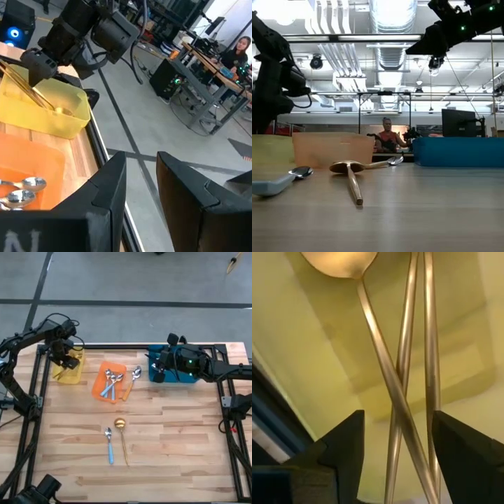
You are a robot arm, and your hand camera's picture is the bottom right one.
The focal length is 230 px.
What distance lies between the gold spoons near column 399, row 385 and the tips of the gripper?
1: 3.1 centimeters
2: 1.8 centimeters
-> 2
